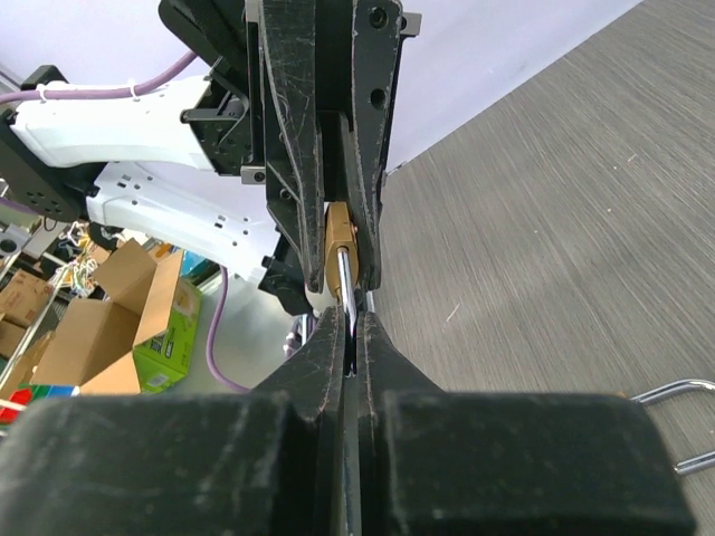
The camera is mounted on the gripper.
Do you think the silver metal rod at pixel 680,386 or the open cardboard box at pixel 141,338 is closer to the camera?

The silver metal rod

